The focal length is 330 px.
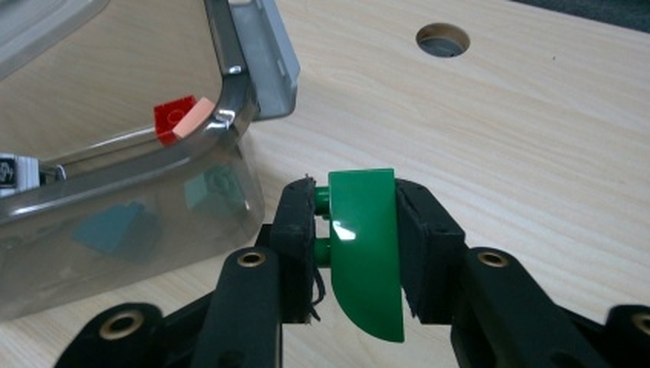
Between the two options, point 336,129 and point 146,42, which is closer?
point 336,129

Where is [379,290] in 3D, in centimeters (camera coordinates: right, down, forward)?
(1.5, 2.9, 9.0)

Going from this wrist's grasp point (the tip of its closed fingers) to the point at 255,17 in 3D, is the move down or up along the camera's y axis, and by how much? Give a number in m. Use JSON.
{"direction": "up", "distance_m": 0.098}

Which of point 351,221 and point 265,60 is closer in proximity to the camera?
point 351,221

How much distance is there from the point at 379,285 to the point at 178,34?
0.350m

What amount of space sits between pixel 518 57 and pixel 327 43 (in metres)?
0.176

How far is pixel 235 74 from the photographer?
0.124m

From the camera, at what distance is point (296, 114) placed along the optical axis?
281mm

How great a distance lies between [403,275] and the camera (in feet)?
0.288

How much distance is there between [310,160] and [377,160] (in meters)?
0.052

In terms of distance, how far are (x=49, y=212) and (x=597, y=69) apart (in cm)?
38.5

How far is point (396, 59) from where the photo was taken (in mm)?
306

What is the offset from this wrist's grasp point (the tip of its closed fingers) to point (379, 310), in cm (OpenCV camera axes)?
(0.6, 2.8, -2.3)

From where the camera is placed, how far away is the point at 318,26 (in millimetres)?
334

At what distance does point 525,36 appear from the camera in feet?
1.021

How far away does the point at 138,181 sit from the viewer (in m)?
0.106

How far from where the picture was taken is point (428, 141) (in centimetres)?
26.0

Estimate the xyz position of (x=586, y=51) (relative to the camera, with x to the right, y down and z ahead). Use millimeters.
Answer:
(236, -119, 297)

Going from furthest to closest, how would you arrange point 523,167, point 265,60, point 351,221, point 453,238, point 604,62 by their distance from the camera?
1. point 604,62
2. point 523,167
3. point 265,60
4. point 351,221
5. point 453,238

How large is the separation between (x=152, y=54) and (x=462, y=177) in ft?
1.017

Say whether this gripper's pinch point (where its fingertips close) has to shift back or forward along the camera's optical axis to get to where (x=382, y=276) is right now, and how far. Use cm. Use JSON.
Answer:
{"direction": "back", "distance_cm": 2.2}

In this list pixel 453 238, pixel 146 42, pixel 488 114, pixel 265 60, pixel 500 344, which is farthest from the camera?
pixel 146 42

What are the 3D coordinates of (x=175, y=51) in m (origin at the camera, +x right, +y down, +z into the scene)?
(-0.148, -0.131, 0.329)

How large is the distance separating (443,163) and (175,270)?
0.205m

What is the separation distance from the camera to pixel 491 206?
9.11 inches

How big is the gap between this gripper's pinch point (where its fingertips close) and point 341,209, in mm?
16
